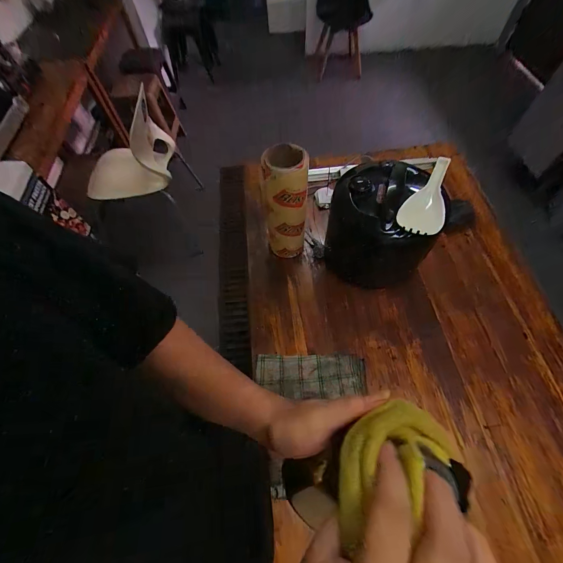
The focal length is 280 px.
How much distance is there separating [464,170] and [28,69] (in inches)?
79.17

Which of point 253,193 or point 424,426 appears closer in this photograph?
point 424,426

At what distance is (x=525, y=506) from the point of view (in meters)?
0.579

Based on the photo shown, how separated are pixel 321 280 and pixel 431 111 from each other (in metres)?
0.954

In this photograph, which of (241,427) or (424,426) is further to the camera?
(241,427)

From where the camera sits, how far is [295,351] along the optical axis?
0.712 m

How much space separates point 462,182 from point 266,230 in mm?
709

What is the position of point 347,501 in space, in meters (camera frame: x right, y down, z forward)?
(0.042, 0.140, 0.178)

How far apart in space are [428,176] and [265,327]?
1.734ft

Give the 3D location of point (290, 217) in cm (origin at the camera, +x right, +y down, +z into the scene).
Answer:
(2.5, -18.1, 79.1)

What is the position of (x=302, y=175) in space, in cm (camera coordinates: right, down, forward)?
(4.5, -22.7, 60.1)

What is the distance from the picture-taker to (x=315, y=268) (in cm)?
82.7

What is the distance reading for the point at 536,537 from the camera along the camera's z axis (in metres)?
0.546

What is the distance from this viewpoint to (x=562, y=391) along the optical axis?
26.04 inches

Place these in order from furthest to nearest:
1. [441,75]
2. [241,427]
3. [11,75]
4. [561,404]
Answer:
1. [11,75]
2. [441,75]
3. [561,404]
4. [241,427]

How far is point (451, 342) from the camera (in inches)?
29.21

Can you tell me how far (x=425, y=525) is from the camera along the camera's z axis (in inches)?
5.84

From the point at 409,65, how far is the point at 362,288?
86.3 cm

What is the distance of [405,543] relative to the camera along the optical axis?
143 mm

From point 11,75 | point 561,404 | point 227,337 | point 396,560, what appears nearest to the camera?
point 396,560

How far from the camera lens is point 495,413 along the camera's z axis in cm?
66.3

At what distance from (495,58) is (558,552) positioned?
4.674ft

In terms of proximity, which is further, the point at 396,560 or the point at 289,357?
the point at 289,357
